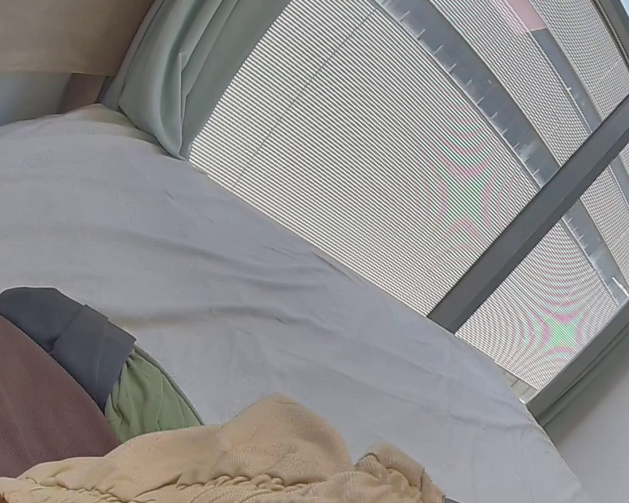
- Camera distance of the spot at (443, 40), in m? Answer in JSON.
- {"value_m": 1.122}
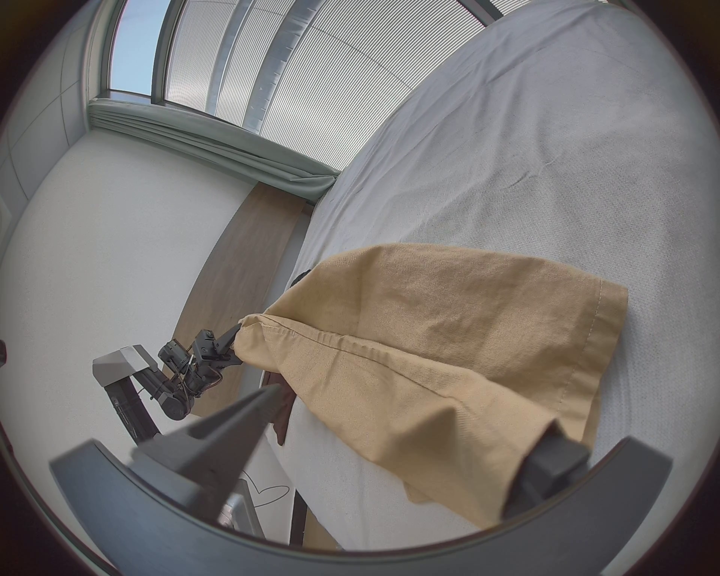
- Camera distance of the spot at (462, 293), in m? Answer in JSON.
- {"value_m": 0.118}
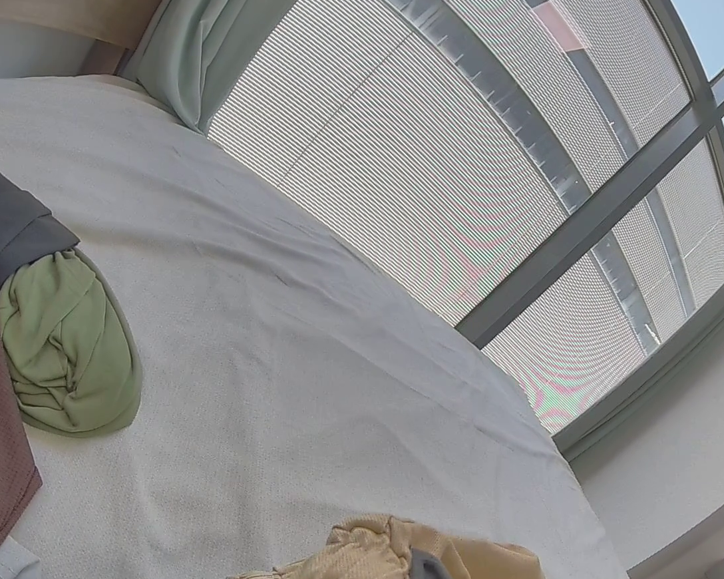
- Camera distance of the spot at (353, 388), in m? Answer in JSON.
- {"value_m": 0.444}
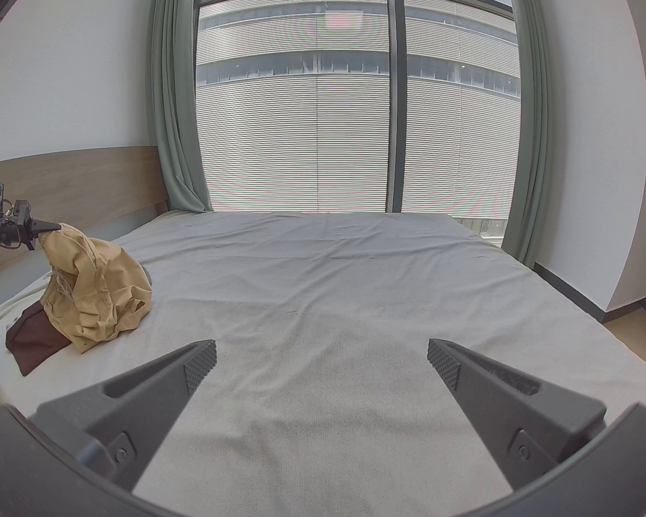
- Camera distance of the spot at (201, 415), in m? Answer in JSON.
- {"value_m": 0.306}
